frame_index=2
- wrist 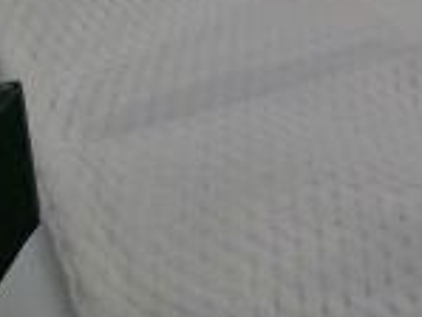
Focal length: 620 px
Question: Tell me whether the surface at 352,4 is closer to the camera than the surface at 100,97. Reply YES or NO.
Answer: NO.

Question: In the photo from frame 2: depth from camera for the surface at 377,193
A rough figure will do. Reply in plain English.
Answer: Maybe 199 millimeters.

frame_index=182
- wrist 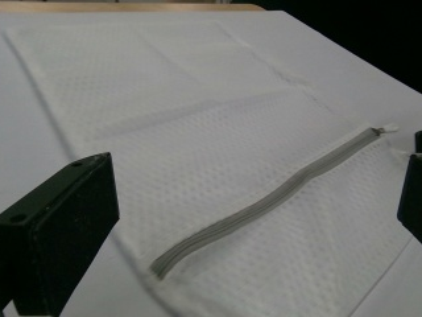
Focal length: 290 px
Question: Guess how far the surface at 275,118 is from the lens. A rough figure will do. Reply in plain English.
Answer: 302 millimeters, roughly.

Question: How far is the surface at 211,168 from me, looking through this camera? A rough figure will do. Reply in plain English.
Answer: 231 millimeters from the camera.

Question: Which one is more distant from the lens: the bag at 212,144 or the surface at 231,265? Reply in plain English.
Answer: The bag at 212,144.

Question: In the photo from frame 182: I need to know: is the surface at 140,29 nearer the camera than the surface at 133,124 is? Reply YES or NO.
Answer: NO.

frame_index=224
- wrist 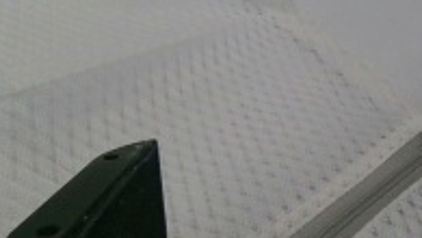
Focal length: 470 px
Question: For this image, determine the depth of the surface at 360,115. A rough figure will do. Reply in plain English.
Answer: Looks like 218 millimeters.

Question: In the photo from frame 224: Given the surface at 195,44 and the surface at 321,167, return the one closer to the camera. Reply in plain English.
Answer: Closer: the surface at 321,167

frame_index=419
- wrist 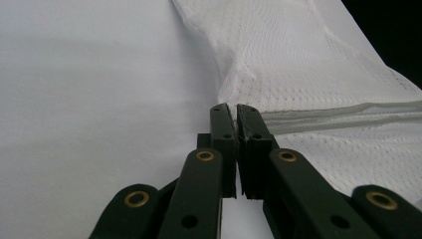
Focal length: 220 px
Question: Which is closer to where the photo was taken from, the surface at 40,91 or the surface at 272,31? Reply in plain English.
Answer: The surface at 40,91 is closer.

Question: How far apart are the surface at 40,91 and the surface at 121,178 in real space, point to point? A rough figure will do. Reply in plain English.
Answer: Around 60 millimeters, point to point.

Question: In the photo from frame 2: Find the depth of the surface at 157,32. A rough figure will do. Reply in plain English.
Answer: It's about 247 millimeters away.

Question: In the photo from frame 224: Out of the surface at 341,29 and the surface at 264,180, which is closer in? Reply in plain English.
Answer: The surface at 264,180 is nearer.

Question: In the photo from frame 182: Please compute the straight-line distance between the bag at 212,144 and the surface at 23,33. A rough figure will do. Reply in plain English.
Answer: Somewhere around 241 millimeters.

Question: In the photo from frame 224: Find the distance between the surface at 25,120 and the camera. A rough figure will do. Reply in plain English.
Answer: The camera is 188 millimeters from the surface at 25,120.

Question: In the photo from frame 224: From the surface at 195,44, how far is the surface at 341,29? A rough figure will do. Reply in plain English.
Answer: Estimated: 87 millimeters.

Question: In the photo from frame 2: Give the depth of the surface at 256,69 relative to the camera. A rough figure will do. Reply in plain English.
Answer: About 237 millimeters.

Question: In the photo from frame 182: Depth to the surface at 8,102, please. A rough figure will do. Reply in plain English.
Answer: I'd estimate 238 millimeters.

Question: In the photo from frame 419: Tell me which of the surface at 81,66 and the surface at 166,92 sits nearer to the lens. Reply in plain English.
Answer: The closer one is the surface at 81,66.

